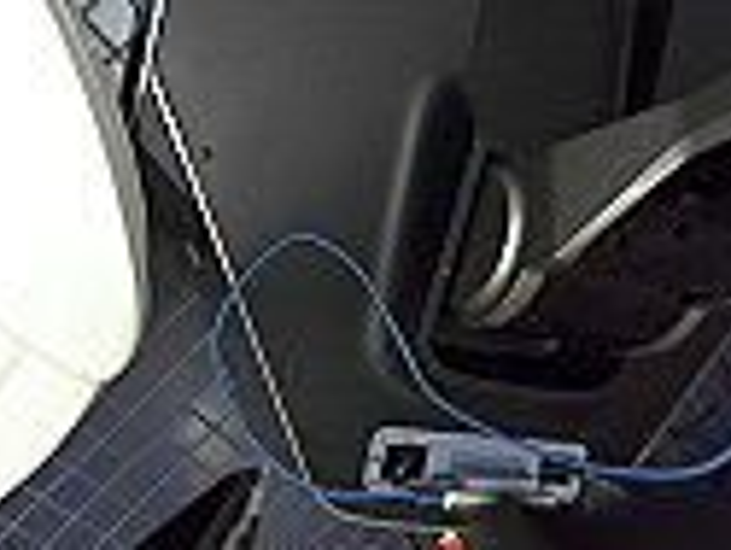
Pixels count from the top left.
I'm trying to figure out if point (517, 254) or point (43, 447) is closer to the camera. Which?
Of point (517, 254) and point (43, 447), the lower depth value goes to point (43, 447).
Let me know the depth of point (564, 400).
From where the picture was taken, point (564, 400) is about 17.9 inches away.
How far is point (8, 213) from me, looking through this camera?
The camera is separated from point (8, 213) by 8.0 inches.
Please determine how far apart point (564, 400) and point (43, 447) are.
A string stretched from point (564, 400) to point (43, 447) would measure 15.3 inches.
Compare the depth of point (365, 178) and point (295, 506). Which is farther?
Between point (365, 178) and point (295, 506), the object deeper in the scene is point (295, 506).
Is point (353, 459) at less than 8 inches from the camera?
No.
